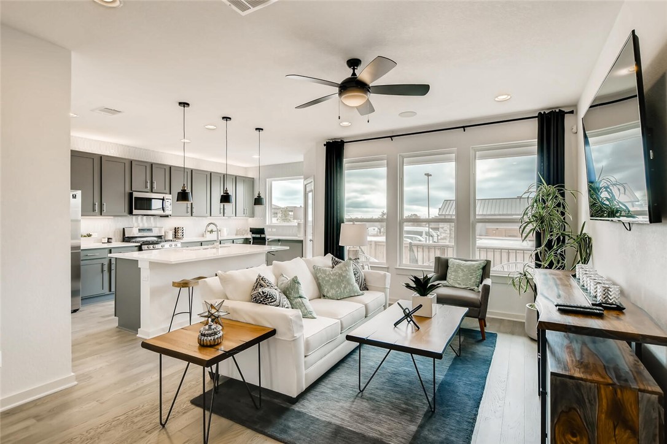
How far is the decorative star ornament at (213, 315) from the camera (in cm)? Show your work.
Opposite edges: (198, 314), (227, 314)
True span ≈ 20.2 cm
Apparent span = 227 - 198 = 29 px
Focal length ≈ 330 px
Depth = focal length × true span / apparent span = 330 × 20.2 / 29 = 229.9 cm
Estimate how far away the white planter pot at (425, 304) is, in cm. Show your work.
Opposite edges: (411, 305), (436, 305)
True span ≈ 22.2 cm
Apparent span = 436 - 411 = 25 px
Depth = focal length × true span / apparent span = 330 × 22.2 / 25 = 293.0 cm
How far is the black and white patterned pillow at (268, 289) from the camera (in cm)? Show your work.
Opposite edges: (250, 295), (291, 305)
True span ≈ 33.7 cm
Apparent span = √((291 - 250)² + (305 - 295)²) = 42 px
Depth = focal length × true span / apparent span = 330 × 33.7 / 42 = 264.8 cm
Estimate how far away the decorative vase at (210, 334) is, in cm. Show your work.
Opposite edges: (209, 318), (209, 347)
True span ≈ 18.2 cm
Apparent span = 347 - 318 = 29 px
Depth = focal length × true span / apparent span = 330 × 18.2 / 29 = 207.1 cm
